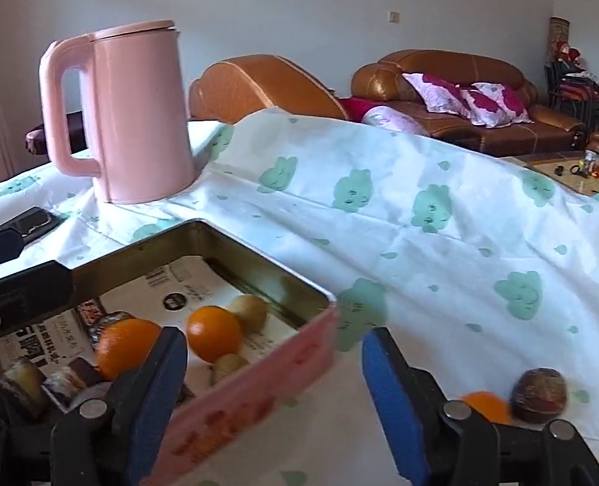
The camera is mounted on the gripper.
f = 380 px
- does the camera sit more than 1.2 m from the spot at (404, 90)
a) No
b) Yes
- b)
- Check whether the distance from the camera to the spot at (480, 28) exceeds 7 m.
a) No
b) Yes
- a)
- How far back from the lens is the spot at (102, 29)?
a) 0.88 m
b) 0.21 m
c) 1.79 m
d) 0.43 m
- c)
